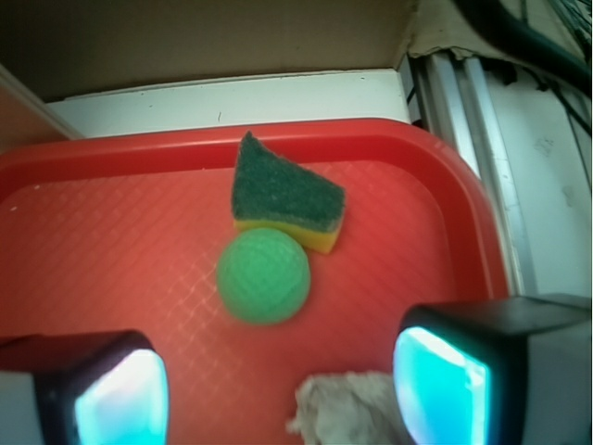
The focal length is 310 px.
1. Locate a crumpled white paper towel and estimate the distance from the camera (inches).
column 345, row 403, 5 inches
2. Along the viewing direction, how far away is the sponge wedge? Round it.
around 5 inches
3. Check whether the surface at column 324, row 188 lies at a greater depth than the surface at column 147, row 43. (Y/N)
N
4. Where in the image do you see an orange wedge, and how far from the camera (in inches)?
not visible
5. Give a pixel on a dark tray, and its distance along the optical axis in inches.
not in frame
